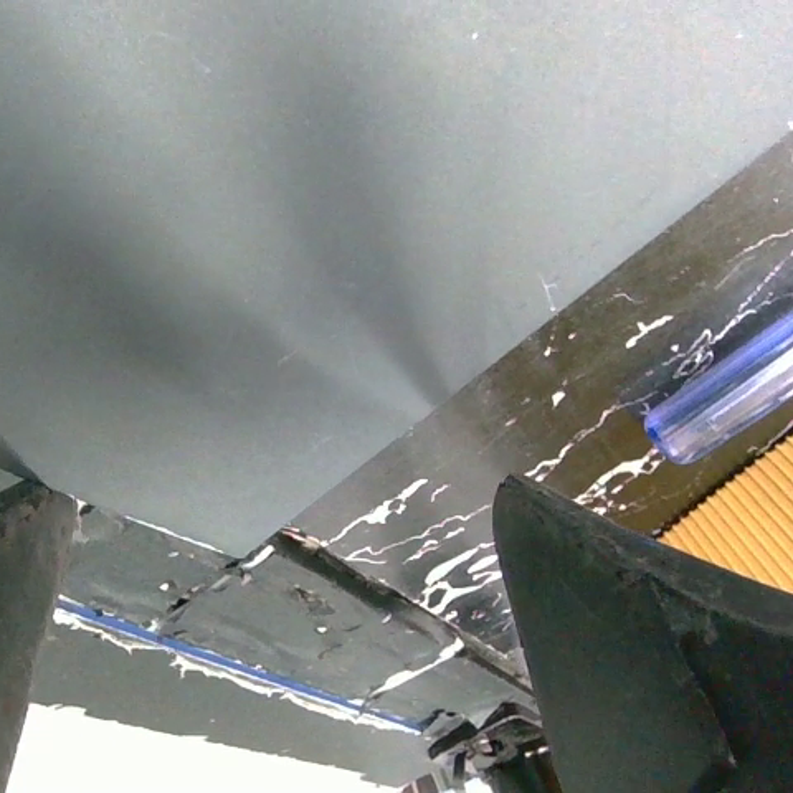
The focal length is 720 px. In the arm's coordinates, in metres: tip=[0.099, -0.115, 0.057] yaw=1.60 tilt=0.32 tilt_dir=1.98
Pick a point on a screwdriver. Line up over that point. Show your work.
Screwdriver: at (769, 370)
Spot straight below the gripper: (278, 483)
Gap right in the picture ≈ 0.182 m
Gap up in the picture ≈ -0.041 m (as if seen from straight overhead; perspective puts the point's pixel above the landing spot)
Picture right, in the arm's axes = (cos(yaw), sin(yaw)) = (cos(1.60), sin(1.60)) = (-0.029, 1.000)
Picture up, in the arm's axes = (-sin(yaw), cos(yaw)) = (-1.000, -0.029)
Move = gap right × picture right + gap up × picture up = 0.182 × (-0.029, 1.000) + (-0.041) × (-1.000, -0.029) = (0.036, 0.183) m
Target = tip + move = (0.099, -0.115) + (0.036, 0.183) = (0.135, 0.068) m
Length of the move = √(0.036² + 0.183²) = 0.187 m
Lined up before moving (within 0.02 m)? 0.187 ≥ 0.02, so no
